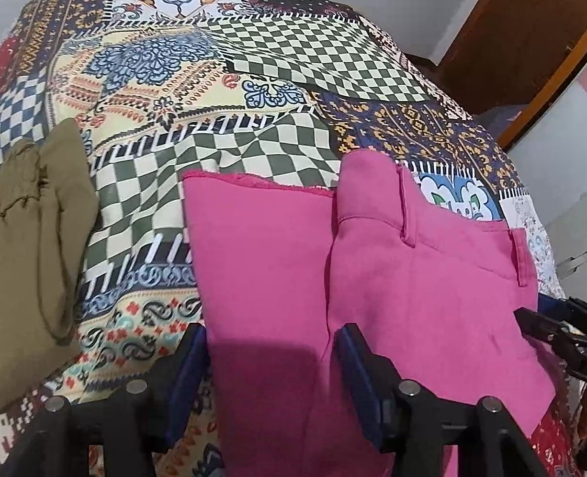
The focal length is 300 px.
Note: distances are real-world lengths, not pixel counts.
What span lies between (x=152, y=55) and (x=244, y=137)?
0.427 feet

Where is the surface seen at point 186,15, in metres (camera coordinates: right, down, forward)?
(-0.137, -0.308, 0.296)

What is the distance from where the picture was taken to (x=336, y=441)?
0.088 metres

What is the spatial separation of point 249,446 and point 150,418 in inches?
1.80

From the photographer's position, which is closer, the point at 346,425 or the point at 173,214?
the point at 346,425

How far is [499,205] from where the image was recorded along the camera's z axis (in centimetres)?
25.7

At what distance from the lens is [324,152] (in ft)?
0.666

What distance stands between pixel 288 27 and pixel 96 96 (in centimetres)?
27.1

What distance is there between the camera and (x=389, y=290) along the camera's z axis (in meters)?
0.114

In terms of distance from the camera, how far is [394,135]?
10.48 inches

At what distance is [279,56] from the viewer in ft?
0.856

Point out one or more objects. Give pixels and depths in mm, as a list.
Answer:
- pink pants (392, 283): 116 mm
- patchwork bedspread (224, 92): 198 mm

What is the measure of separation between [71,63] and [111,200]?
0.189 m

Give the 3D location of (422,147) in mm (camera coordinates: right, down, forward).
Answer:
(129, -92, 265)

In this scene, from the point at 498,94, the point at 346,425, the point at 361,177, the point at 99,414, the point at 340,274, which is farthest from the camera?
the point at 498,94

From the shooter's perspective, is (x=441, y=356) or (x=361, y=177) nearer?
(x=441, y=356)

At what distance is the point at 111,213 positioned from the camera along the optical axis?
0.511 ft

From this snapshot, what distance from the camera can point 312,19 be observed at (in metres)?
0.348
